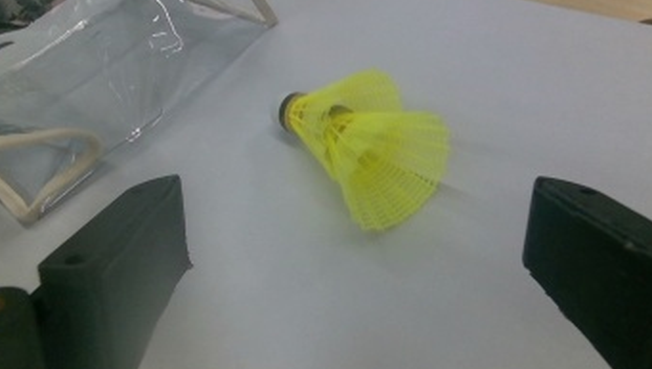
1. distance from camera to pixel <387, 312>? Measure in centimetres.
~19.9 cm
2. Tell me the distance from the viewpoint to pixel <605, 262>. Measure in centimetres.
~7.5 cm
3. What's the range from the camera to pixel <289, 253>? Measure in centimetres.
~22.5 cm
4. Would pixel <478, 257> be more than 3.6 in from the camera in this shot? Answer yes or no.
yes
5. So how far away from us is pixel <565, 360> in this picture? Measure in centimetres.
~17.6 cm
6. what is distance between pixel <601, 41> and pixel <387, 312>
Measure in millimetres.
~234 mm
